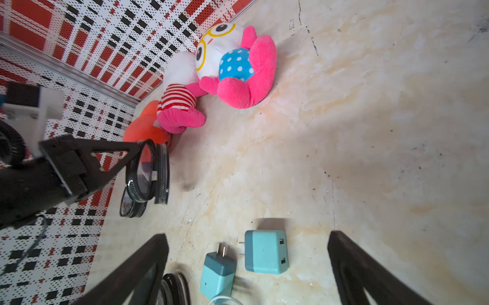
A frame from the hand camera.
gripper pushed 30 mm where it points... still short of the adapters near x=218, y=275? Yep
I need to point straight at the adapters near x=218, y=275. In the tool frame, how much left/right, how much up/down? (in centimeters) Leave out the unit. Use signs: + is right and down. (-3.7, 14.8)
